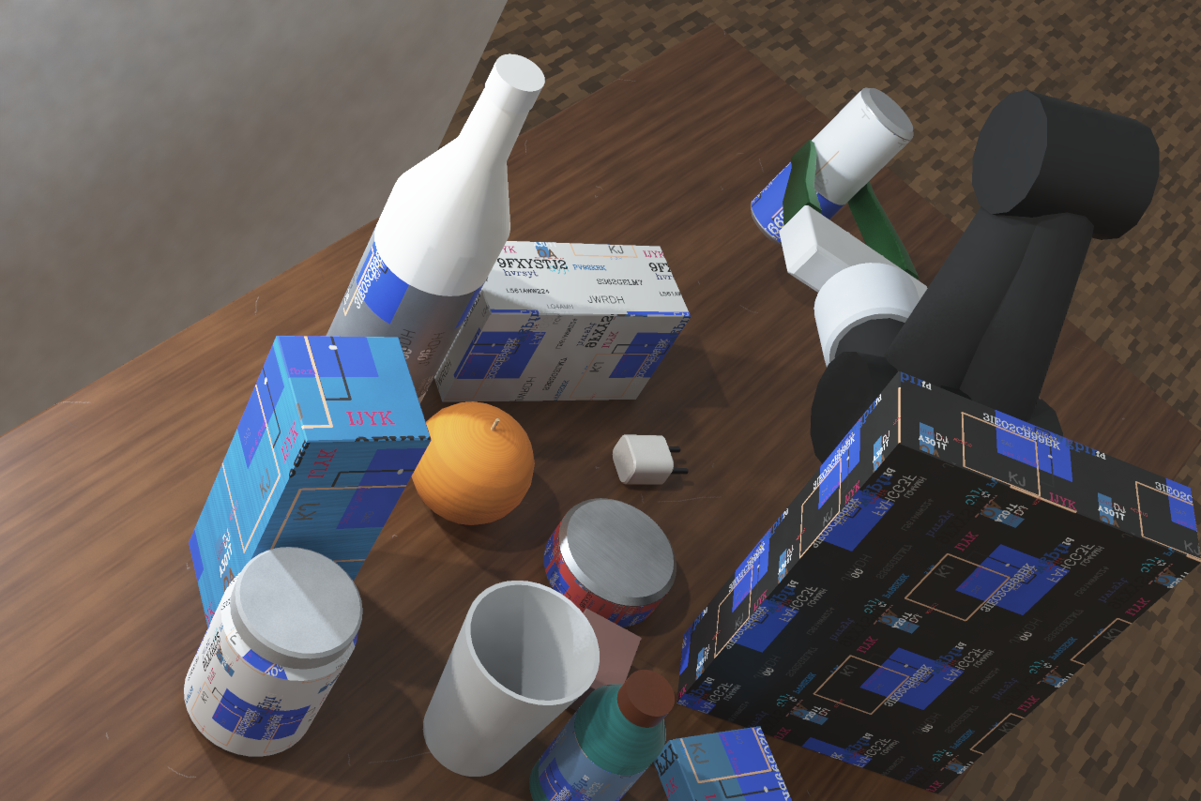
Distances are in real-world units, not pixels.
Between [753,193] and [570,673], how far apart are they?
24.36 inches

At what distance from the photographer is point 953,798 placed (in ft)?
7.319

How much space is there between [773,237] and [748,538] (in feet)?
0.823

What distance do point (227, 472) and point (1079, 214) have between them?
0.531 metres

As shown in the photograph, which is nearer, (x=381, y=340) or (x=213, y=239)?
(x=381, y=340)

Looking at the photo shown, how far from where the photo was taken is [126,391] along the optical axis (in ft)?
3.805

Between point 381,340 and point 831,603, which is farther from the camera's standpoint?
point 831,603

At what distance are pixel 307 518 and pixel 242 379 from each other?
0.787ft

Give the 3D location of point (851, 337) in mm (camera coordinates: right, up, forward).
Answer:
(167, 42, 1206)

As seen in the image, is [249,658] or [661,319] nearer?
[249,658]

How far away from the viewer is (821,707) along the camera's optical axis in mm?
1165

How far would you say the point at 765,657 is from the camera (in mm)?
1134

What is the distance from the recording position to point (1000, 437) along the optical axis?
3.344ft

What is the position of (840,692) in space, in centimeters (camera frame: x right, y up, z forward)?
(15.2, -18.5, 115.1)

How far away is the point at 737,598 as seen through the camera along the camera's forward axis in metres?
1.142

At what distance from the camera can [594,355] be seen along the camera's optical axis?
4.185 ft

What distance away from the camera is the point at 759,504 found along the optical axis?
1325mm
